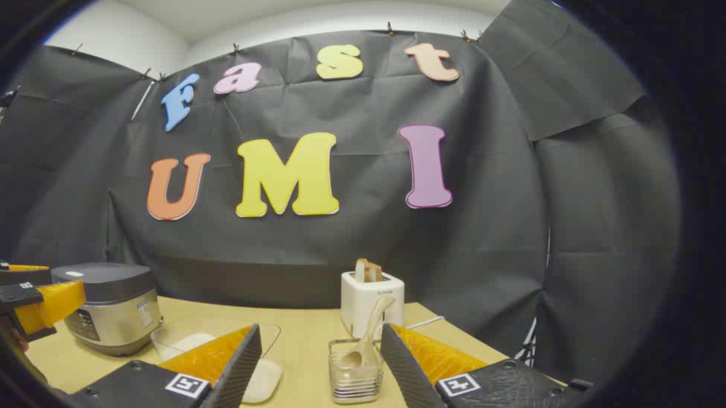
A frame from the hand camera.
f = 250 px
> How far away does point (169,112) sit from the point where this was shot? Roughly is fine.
about 86 cm
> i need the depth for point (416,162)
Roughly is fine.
about 74 cm
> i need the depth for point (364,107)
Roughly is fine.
about 81 cm
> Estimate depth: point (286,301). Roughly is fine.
about 69 cm
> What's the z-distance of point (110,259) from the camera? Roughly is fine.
about 64 cm
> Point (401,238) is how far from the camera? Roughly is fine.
about 72 cm
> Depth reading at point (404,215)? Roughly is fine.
about 73 cm
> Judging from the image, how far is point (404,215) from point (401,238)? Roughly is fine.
about 8 cm
